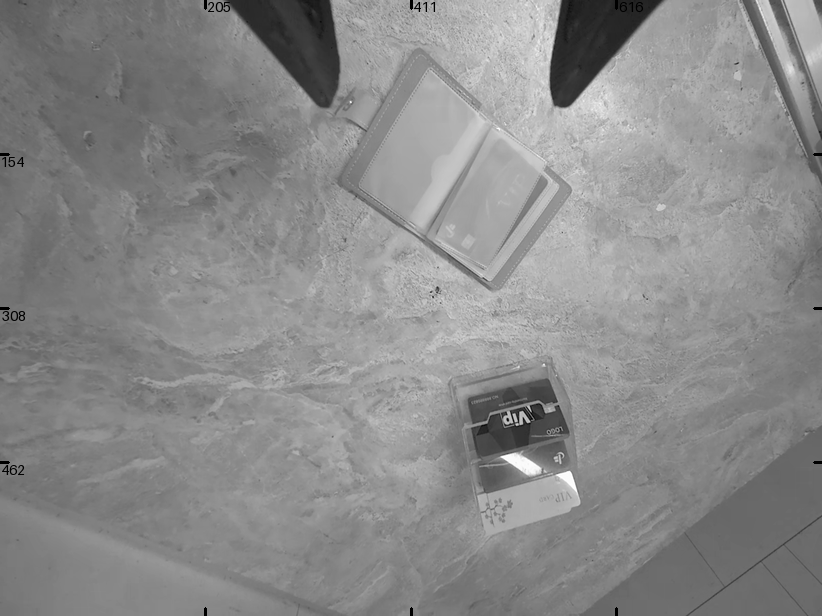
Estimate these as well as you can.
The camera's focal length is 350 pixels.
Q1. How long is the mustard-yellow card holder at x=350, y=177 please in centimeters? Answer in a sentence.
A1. It's 16.1 centimetres long.

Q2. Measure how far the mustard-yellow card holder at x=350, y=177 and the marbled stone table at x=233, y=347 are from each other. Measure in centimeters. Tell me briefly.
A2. Somewhere around 17.4 centimetres.

